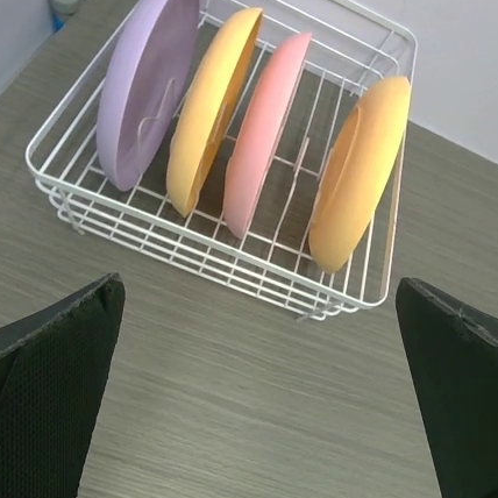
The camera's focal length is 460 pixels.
How far does the pink plate @ x=264, y=121 extend at its longest?
Answer: 15.9 cm
Do you think the yellow plate @ x=215, y=87 or the rack @ x=360, y=47 is closer to the camera?
Answer: the yellow plate
